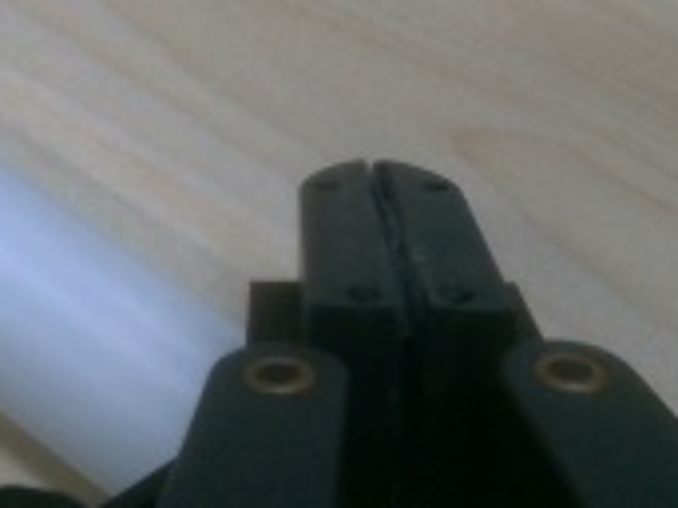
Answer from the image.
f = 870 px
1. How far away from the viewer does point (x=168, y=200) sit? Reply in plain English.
It's about 13.0 cm away.
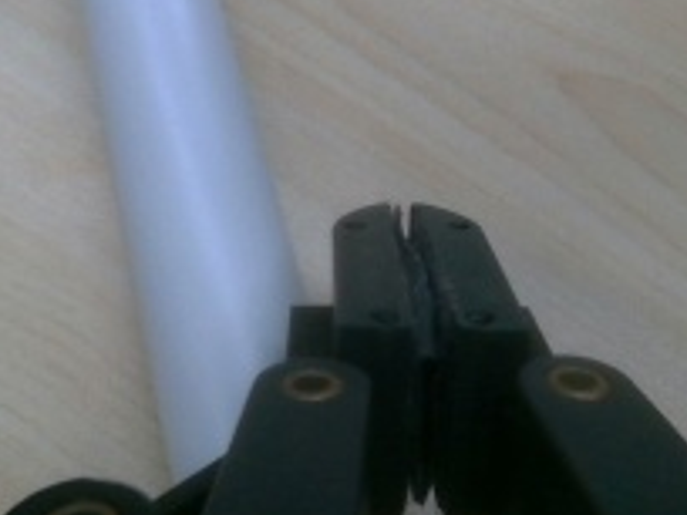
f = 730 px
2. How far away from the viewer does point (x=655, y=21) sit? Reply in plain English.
It's about 15.8 cm away.
